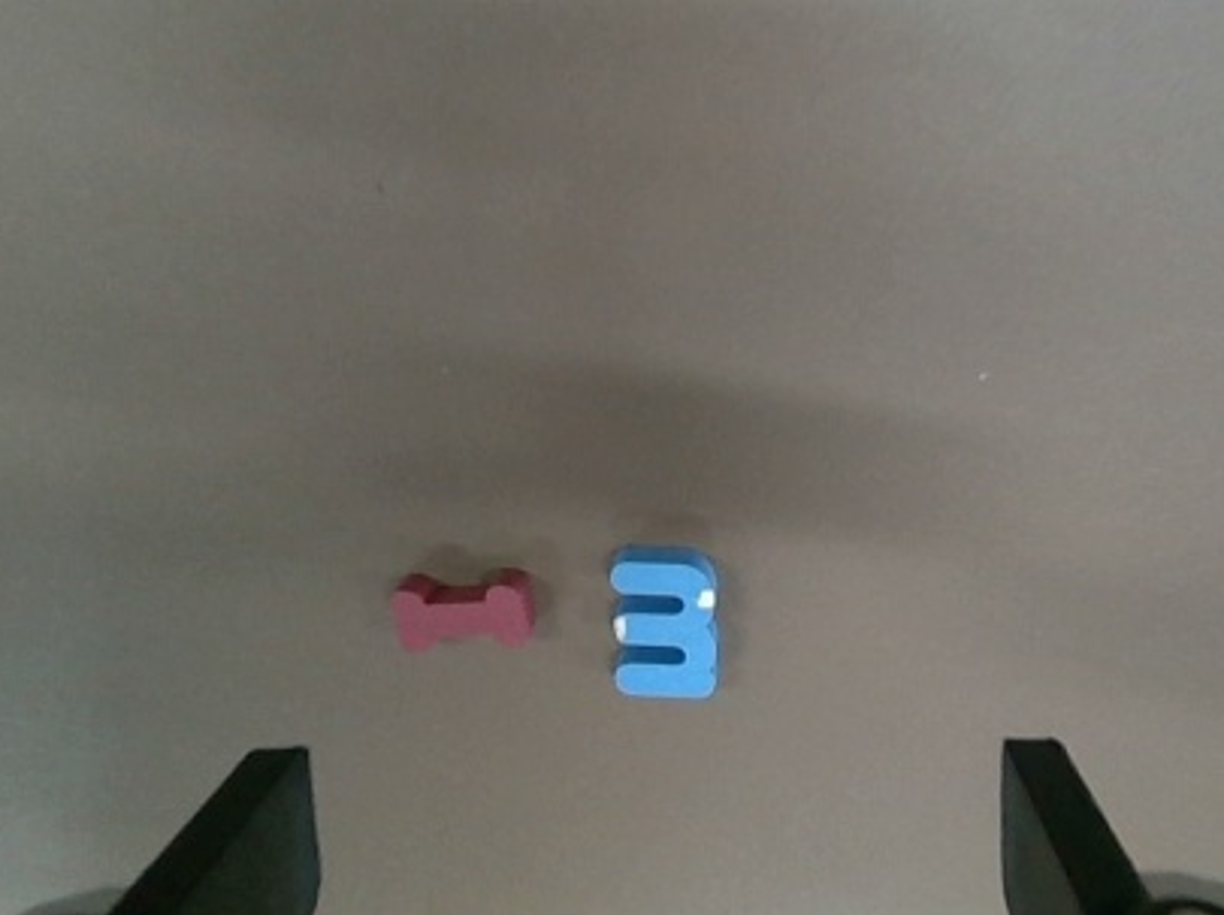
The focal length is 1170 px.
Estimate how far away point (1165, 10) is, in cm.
22.5
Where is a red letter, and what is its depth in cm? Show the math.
Position in the image: (460, 608)
Opposite edges: (394, 614), (532, 605)
Size in pixels = √((532 - 394)² + (614 - 605)²) = 138 px
Physical size ≈ 3.3 cm
Depth = focal length · physical size / size in pixels = 1170 · 3.3 / 138 = 28.0 cm
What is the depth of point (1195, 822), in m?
0.287
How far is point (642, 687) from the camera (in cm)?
27.5
